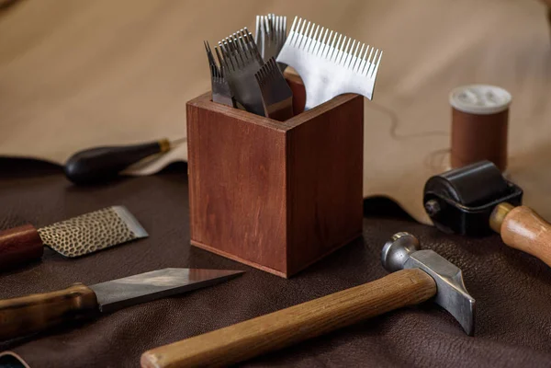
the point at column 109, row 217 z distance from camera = 1.066 meters
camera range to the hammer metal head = 0.936 meters
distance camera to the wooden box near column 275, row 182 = 0.967 meters
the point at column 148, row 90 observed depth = 1.308 meters
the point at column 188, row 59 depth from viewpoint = 1.324 meters
